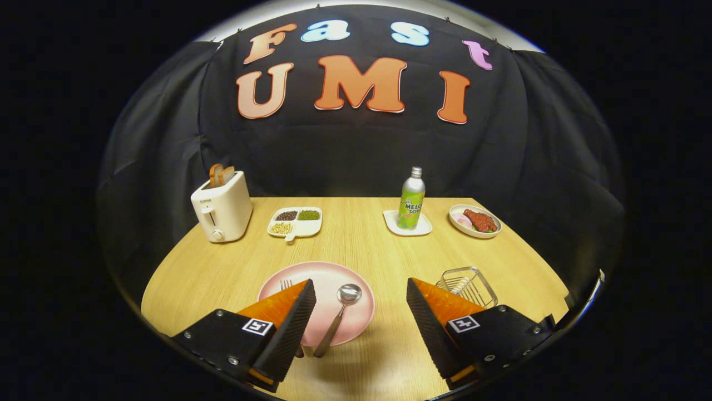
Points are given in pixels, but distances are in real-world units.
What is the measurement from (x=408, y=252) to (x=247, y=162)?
2.593 ft

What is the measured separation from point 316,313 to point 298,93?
2.646 ft

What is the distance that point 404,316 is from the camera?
0.251m

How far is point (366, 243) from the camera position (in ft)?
1.462

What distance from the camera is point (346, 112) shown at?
1.993 feet

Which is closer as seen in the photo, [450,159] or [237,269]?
[237,269]

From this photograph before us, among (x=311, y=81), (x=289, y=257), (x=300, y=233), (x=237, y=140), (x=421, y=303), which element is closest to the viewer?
(x=421, y=303)

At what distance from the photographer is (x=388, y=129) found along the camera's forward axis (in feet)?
2.112

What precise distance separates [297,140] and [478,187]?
871 mm

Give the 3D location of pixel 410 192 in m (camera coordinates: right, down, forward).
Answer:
(0.122, -0.042, 0.435)

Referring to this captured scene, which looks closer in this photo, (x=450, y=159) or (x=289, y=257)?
(x=289, y=257)

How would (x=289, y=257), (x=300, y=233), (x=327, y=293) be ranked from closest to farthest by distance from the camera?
1. (x=327, y=293)
2. (x=289, y=257)
3. (x=300, y=233)

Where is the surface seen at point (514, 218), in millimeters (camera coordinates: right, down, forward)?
(855, 67, 743)

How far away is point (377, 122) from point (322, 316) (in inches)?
27.85

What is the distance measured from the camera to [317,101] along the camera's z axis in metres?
0.580

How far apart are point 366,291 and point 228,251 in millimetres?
361

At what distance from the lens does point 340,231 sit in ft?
1.616

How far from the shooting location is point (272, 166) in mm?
714

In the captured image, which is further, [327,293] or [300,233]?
[300,233]

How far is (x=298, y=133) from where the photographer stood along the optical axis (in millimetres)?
645

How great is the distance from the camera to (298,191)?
773 mm

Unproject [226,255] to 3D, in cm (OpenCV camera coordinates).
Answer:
(-33.5, 13.7, 34.9)

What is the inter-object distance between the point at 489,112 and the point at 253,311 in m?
1.020
